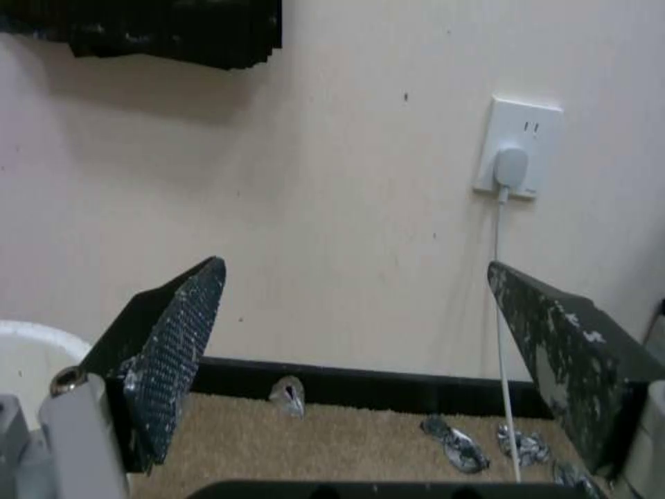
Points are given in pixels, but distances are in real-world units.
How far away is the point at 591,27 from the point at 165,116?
49.2cm

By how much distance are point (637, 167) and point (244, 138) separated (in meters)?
0.495

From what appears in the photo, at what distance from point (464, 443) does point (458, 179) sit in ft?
1.039

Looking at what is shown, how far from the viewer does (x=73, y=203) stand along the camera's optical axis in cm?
45.2

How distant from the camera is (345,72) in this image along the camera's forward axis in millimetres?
386

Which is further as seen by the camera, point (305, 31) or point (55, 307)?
point (55, 307)

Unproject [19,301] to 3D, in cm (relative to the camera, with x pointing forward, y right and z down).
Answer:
(51.2, -48.0, 5.6)

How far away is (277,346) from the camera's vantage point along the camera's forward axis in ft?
1.768

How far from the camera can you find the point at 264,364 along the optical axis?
0.550 metres

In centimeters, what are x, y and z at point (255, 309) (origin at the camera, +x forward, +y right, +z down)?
(51.3, -11.9, 6.5)

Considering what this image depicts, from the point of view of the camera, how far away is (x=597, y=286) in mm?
489

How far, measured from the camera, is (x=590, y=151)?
16.34 inches

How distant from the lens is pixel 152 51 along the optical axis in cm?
32.4

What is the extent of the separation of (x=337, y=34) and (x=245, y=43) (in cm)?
10.3

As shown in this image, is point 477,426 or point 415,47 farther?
point 477,426

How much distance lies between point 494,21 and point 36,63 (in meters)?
0.521

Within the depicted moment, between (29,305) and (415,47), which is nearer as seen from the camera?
(415,47)

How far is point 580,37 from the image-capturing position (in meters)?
0.368

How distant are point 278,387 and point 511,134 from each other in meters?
0.433

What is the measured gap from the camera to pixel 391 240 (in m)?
0.466

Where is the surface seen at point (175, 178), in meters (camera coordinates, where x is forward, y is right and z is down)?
(0.438, -0.206, -0.073)
